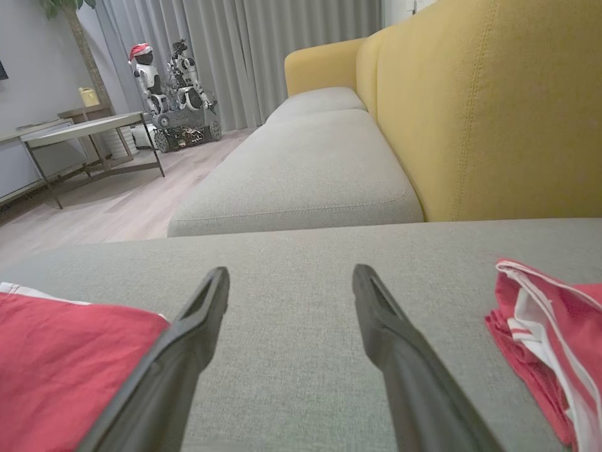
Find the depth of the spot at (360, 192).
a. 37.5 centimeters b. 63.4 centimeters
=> b.
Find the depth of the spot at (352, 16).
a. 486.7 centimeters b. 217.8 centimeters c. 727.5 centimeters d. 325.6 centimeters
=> d.
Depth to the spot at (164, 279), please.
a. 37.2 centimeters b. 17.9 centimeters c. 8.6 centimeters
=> a.
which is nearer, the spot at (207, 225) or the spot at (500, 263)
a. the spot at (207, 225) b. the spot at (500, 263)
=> b.
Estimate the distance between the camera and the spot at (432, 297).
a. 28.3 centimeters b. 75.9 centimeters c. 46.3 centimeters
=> a.
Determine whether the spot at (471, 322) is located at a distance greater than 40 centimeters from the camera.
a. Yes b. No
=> b.
